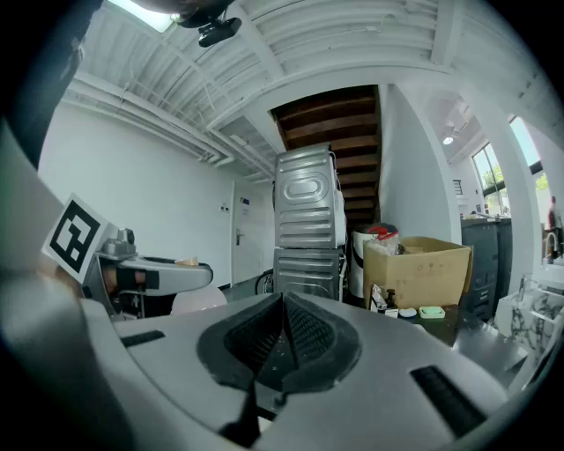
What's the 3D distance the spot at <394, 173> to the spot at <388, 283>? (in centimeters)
approx. 156 cm
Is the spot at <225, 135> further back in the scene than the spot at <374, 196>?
no
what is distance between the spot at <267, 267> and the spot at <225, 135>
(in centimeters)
approx. 301 cm
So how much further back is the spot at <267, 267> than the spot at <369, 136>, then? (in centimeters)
approx. 202 cm
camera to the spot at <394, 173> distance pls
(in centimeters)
approx. 135 cm
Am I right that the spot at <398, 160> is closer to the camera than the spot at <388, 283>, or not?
no
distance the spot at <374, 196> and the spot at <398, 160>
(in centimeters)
approx. 89 cm
